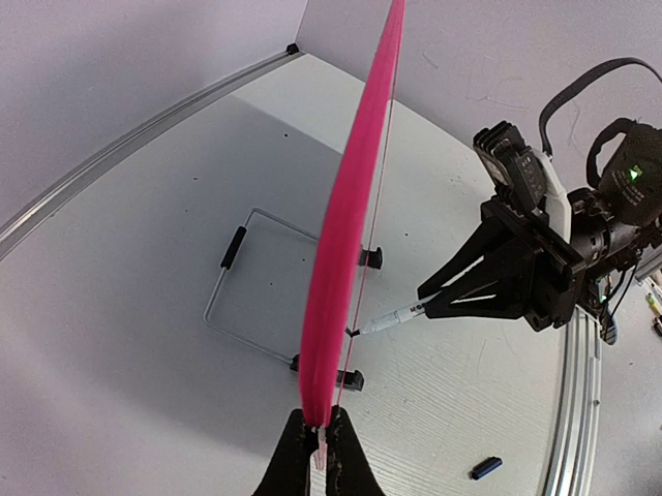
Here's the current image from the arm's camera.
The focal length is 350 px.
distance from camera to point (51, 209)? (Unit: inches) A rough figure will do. The depth is 14 in.
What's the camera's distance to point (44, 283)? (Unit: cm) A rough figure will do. I'd estimate 30 cm.
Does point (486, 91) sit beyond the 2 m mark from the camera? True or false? false
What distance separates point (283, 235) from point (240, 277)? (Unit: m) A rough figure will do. Looks like 0.08 m.
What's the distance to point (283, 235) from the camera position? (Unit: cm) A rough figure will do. About 43 cm from the camera.
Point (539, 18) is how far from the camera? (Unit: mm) Depth: 483 mm.
